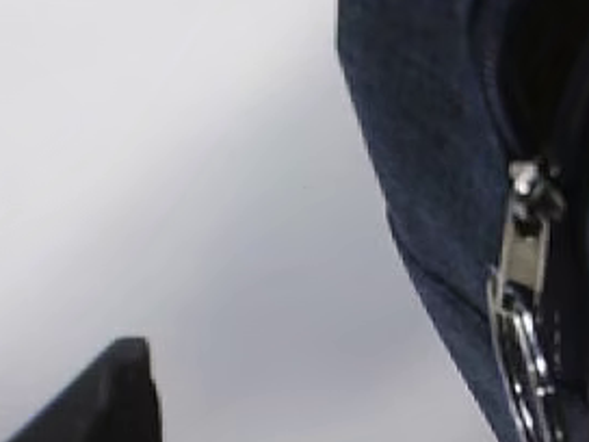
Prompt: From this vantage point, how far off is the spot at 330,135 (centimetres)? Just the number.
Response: 32.3

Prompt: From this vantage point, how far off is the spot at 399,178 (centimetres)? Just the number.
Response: 15.2

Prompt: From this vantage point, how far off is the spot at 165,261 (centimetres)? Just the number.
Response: 31.4

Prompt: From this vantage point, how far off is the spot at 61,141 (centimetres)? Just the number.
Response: 35.7

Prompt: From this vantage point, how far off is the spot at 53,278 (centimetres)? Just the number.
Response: 32.2

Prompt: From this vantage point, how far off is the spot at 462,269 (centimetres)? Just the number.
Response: 15.1

